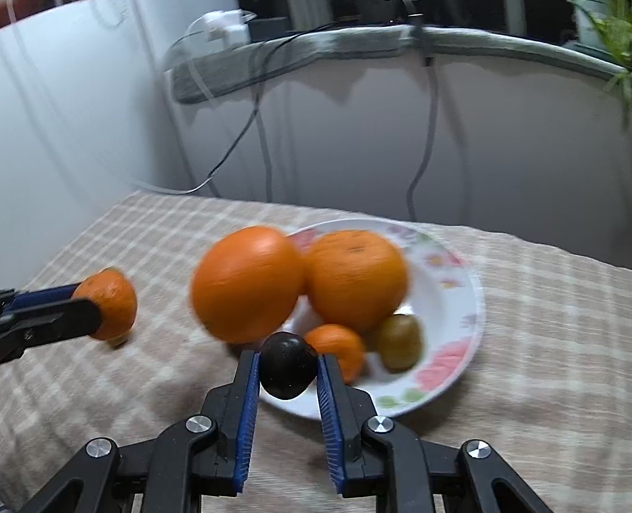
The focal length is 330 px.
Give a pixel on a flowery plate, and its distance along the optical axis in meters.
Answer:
[452,364], 0.167 meters

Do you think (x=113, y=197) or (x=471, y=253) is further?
(x=113, y=197)

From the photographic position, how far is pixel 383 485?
0.061 meters

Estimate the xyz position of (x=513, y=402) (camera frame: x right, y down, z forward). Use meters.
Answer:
(0.128, 0.088, 0.164)

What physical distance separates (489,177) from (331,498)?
425mm

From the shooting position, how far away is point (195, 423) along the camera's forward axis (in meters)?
0.072

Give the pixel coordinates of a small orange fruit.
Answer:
(338,345)

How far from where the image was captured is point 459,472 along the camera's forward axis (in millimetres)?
61

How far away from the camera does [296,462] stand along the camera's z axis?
0.157 m

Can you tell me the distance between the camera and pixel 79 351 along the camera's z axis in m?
0.240

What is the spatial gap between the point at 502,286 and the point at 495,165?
0.226 metres

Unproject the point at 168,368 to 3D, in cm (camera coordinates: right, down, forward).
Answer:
(-11.3, 8.6, 22.3)

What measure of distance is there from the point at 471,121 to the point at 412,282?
0.878ft

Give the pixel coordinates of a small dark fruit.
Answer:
(288, 364)

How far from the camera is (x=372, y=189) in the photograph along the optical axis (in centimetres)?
50.3

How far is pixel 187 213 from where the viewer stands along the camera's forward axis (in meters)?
0.409

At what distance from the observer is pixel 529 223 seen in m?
0.407

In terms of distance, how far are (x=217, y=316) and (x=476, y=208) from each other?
411 millimetres

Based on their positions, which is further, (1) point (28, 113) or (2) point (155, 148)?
(2) point (155, 148)

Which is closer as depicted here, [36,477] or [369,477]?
[369,477]
